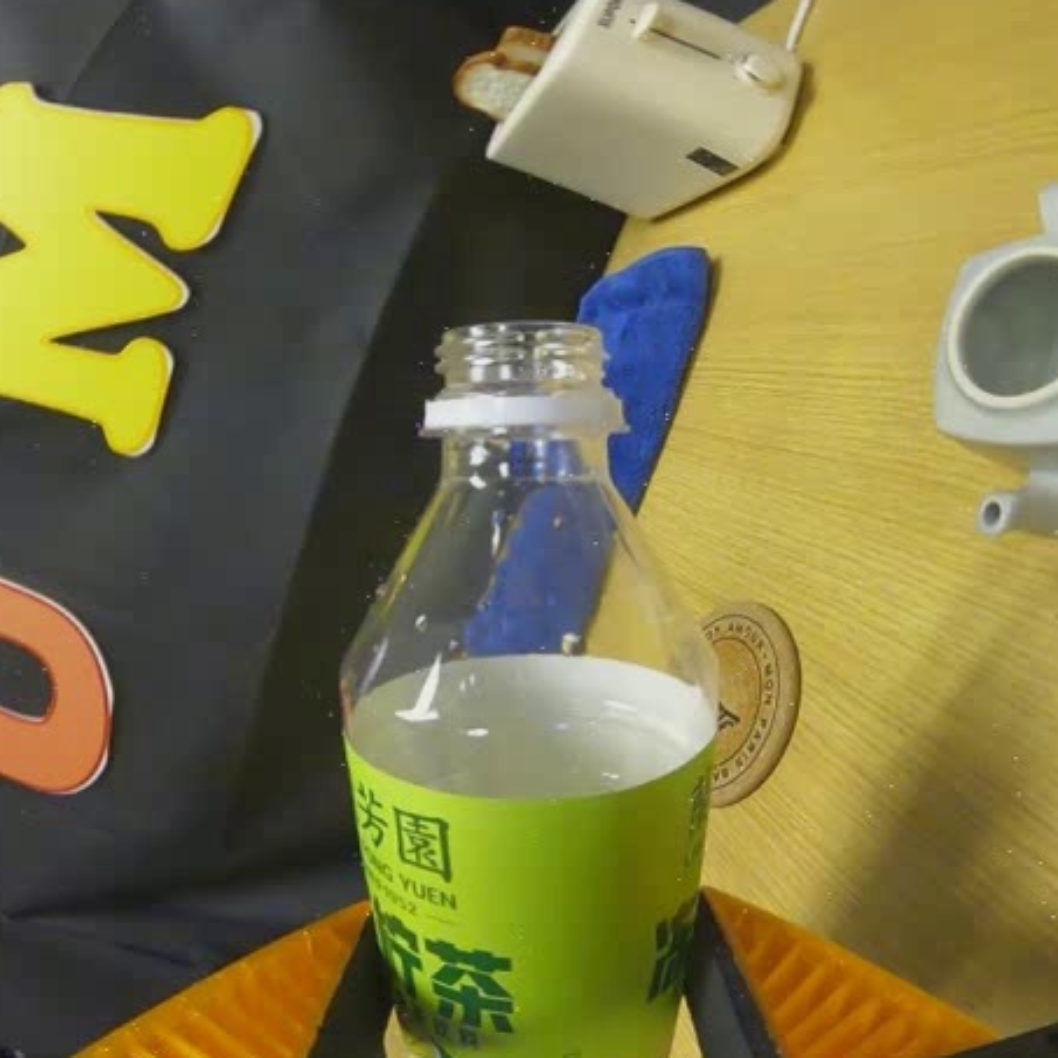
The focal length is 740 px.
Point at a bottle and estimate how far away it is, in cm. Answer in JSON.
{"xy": [531, 687], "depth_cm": 9.4}
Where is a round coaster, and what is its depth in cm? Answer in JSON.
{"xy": [748, 636], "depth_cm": 29.3}
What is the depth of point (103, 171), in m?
0.434
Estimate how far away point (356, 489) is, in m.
0.596
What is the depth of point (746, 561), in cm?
31.5
